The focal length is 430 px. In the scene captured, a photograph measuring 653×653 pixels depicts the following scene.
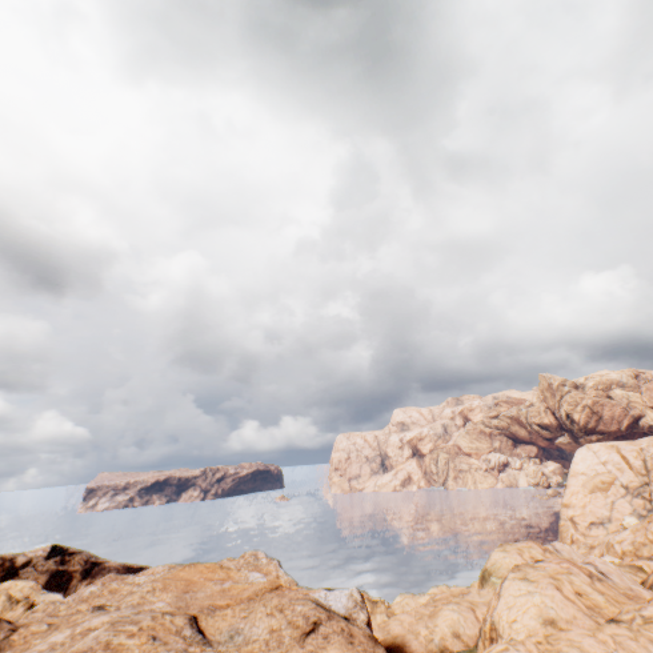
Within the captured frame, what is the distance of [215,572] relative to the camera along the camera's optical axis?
155ft

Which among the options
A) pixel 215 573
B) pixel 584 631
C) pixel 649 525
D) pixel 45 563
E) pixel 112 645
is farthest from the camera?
pixel 45 563

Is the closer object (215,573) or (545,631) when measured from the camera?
(545,631)

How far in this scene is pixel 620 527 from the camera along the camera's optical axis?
77.7m

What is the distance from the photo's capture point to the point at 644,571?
4585 centimetres

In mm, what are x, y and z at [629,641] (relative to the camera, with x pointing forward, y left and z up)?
(21364, -15304, -15625)

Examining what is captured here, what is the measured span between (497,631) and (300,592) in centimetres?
1541

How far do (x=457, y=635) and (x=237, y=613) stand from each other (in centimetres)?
1930

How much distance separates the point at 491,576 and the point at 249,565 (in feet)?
114

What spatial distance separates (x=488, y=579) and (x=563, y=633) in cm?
3175

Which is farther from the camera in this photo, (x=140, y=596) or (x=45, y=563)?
(x=45, y=563)

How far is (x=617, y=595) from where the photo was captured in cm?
3054

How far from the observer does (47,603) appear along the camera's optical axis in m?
50.2

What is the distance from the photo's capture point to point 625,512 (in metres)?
78.2

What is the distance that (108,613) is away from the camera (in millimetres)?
38681

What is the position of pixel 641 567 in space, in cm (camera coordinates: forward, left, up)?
(4649, -3505, -2625)

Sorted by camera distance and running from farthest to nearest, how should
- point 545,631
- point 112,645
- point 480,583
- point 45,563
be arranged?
point 45,563
point 480,583
point 112,645
point 545,631

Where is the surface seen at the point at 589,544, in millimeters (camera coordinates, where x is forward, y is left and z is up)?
(77849, -48870, -39572)

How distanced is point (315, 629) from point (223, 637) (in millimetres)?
6661

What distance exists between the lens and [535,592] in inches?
1154

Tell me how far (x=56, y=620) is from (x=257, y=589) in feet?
61.0

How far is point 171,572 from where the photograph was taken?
158 feet

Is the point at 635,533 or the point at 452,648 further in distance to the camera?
the point at 635,533
